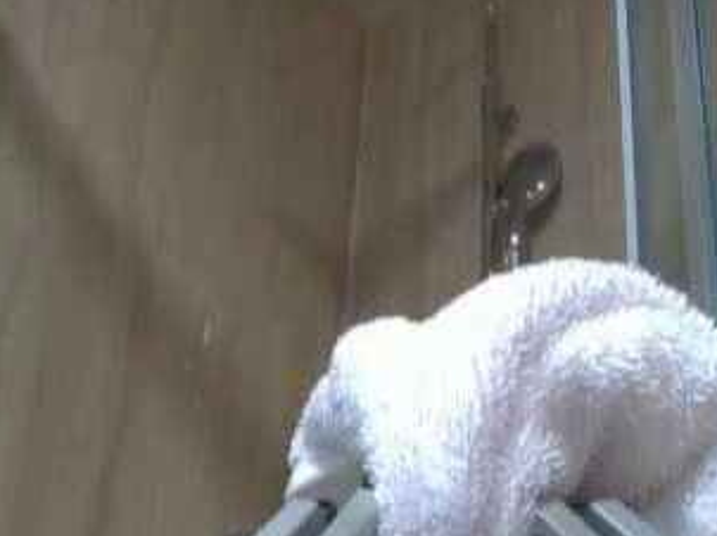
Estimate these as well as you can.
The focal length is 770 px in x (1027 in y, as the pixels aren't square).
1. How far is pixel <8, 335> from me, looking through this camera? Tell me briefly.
I'd say 39.9 inches.
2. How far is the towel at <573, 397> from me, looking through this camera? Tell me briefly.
I'd say 6.3 inches.
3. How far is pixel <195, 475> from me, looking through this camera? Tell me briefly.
I'd say 45.1 inches.
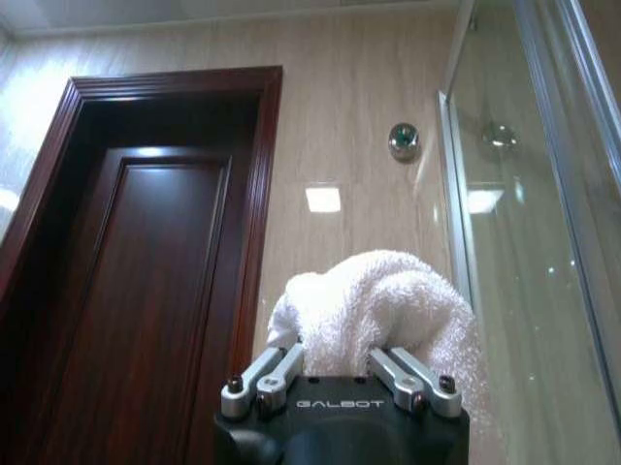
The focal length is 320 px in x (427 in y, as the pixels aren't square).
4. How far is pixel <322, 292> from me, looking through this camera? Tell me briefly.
I'd say 6.7 inches.
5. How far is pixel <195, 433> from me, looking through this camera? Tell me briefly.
I'd say 30.4 inches.
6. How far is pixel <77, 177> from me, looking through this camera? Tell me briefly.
I'd say 41.4 inches.
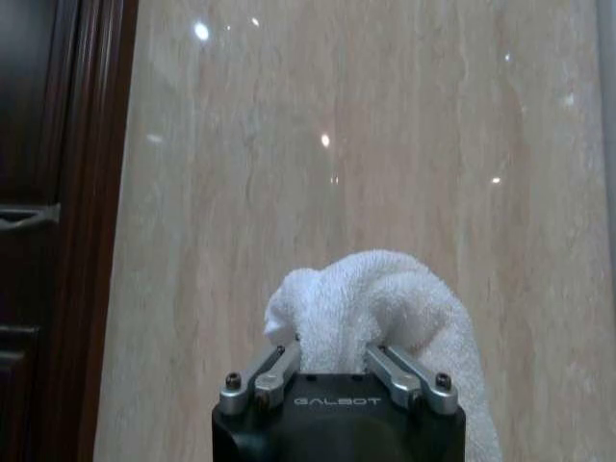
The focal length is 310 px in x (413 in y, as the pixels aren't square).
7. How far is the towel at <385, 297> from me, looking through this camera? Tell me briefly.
I'd say 6.3 inches.
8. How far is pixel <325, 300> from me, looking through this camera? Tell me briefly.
I'd say 6.5 inches.
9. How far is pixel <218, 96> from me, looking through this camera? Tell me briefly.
I'd say 12.1 inches.
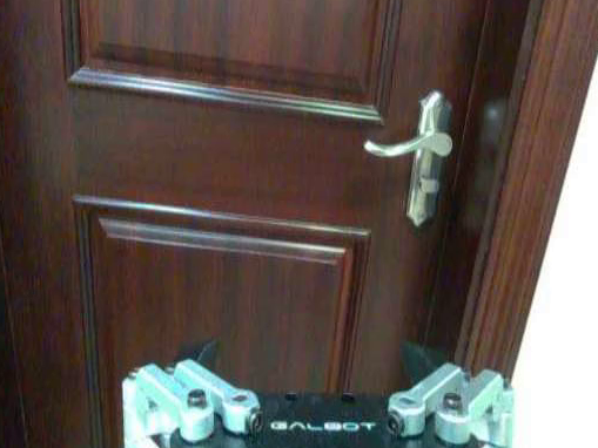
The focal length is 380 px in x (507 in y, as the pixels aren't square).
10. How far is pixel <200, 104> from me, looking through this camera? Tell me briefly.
I'd say 20.0 inches.
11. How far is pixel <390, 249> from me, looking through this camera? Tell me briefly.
I'd say 22.2 inches.
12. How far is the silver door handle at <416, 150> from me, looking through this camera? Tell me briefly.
I'd say 20.6 inches.
